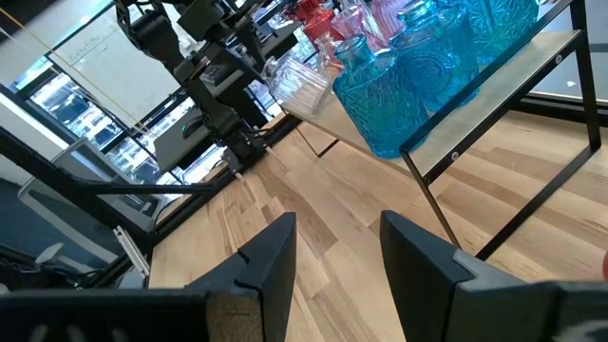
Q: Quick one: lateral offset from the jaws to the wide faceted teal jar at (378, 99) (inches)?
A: right: 1.8 inches
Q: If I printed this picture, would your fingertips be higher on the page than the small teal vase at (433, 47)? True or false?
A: false
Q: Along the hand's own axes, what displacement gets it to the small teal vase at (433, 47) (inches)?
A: right: 3.5 inches; up: 2.5 inches; forward: 6.7 inches
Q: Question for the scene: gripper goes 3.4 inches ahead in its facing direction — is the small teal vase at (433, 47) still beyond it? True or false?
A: true
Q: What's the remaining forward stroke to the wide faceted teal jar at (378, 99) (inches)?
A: 6.5 inches
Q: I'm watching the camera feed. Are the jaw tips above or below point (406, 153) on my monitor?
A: below
